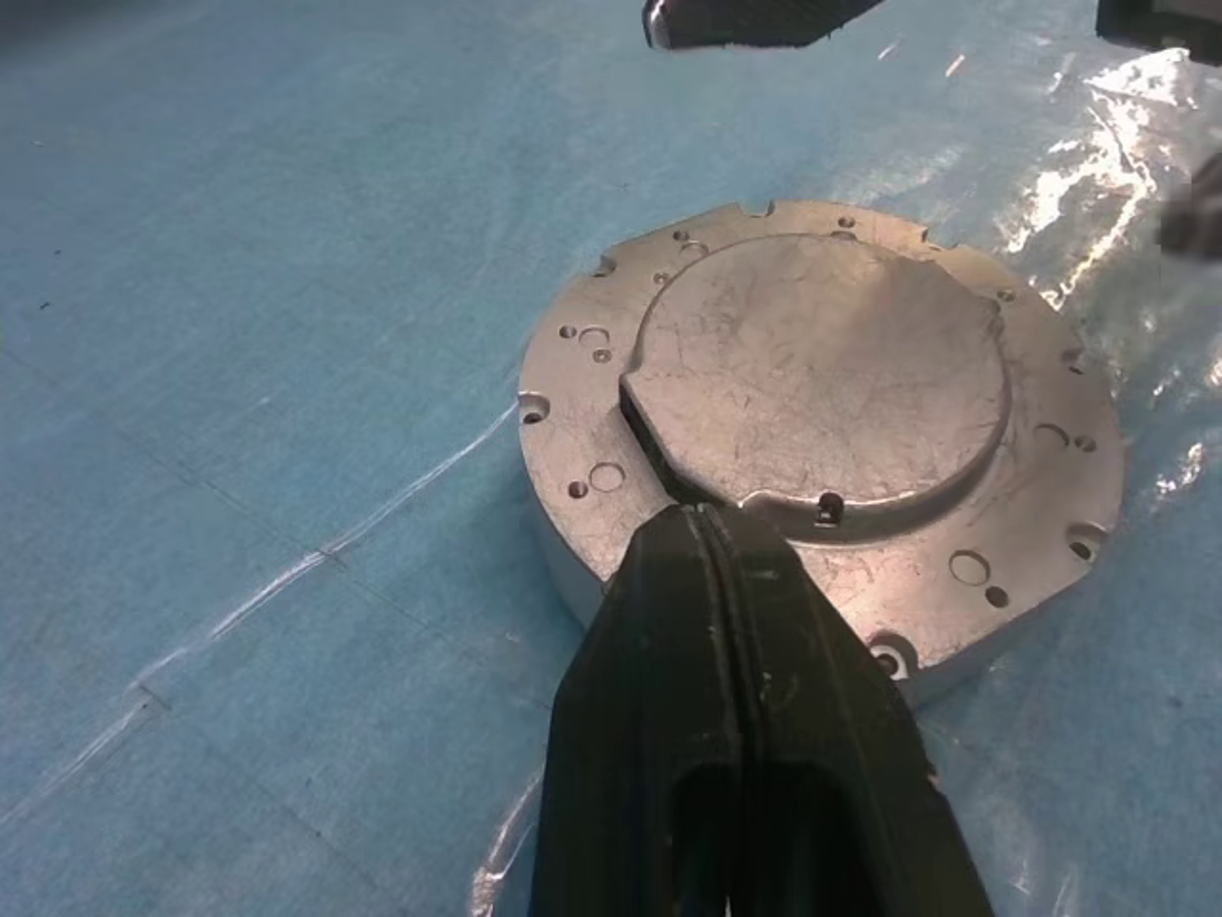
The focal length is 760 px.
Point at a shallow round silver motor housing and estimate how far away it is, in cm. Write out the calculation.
Pixel: (821, 371)
Endpoints: (524, 369), (1117, 507)
Apparent size = sqrt((1117 - 524)**2 + (507 - 369)**2) = 609 px
True size ~ 9.4 cm
Depth = focal length * true size / apparent size = 760 * 9.4 / 609 = 11.7 cm
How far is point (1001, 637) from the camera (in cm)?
10.4
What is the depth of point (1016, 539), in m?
0.106
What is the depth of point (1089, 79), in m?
0.257
